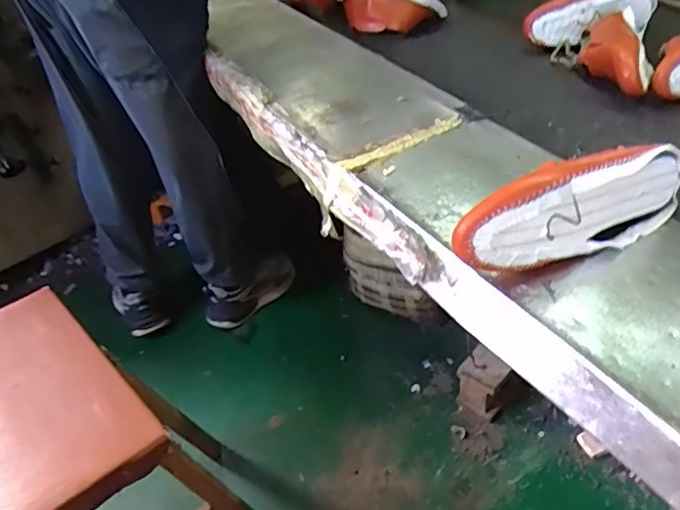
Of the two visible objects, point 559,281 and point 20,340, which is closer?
point 559,281

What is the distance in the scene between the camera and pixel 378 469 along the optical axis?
3.751ft

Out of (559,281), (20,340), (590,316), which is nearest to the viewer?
(590,316)

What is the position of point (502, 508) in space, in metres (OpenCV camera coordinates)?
(0.316, 0.493, 1.033)

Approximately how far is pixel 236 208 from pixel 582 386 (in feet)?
4.117

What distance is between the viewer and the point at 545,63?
1043mm

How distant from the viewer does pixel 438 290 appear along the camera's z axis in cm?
57.3

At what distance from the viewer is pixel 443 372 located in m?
1.304

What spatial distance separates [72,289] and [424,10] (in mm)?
1293

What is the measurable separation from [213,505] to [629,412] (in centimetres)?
67.4

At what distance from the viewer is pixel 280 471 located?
117.6cm

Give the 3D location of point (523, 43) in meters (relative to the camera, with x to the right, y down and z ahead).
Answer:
(0.369, -0.421, 1.125)

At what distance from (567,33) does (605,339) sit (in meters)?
0.782

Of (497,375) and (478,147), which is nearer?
(478,147)

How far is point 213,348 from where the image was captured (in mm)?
1475

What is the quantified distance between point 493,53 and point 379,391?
30.36 inches

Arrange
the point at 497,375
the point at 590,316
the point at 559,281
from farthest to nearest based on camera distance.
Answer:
the point at 497,375 > the point at 559,281 > the point at 590,316

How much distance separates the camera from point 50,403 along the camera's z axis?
74.2cm

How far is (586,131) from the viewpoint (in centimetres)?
81.6

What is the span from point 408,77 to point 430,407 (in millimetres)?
691

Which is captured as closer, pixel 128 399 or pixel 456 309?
pixel 456 309

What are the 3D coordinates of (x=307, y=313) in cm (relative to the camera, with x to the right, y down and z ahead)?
(-8.3, 16.0, 154.4)

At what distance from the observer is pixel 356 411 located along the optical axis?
126.2cm
